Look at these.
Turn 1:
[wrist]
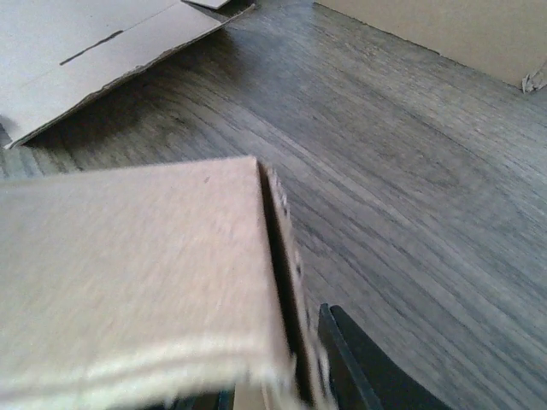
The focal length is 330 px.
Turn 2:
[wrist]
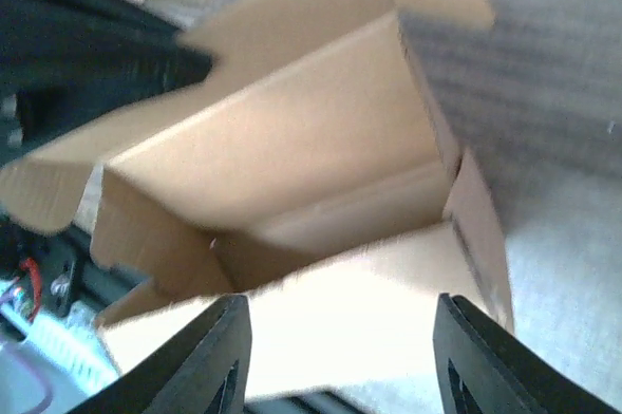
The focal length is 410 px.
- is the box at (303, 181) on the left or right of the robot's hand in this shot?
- left
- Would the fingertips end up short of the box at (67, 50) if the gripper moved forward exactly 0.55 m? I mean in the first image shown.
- no
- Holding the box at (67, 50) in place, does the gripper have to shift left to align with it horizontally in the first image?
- yes
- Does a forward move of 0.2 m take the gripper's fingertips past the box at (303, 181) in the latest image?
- yes
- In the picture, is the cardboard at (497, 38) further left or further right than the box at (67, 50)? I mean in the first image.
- right
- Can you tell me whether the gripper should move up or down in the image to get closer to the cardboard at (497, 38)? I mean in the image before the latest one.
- up
